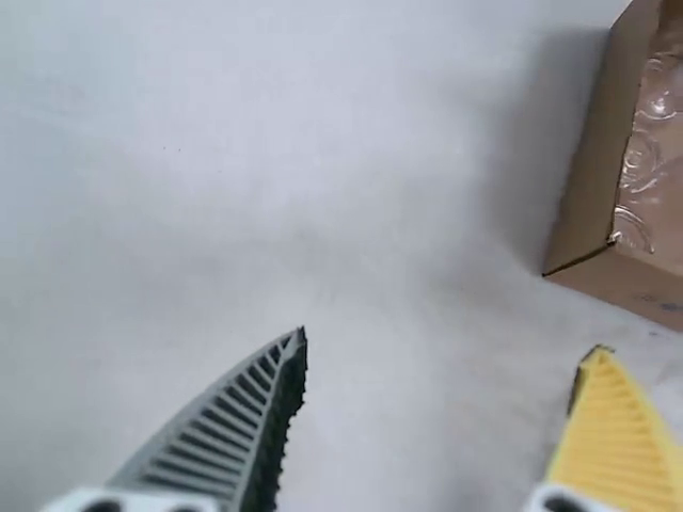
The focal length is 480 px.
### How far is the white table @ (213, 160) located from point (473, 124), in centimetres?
I'd say 12.6 centimetres.

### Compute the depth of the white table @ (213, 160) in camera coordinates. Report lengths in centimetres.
Close to 22.4 centimetres.

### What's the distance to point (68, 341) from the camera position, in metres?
I'd estimate 0.202 metres.

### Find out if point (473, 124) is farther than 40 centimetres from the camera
No.

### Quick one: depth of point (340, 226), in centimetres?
Estimated at 21.9 centimetres.

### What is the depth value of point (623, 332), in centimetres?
Around 21.2 centimetres.

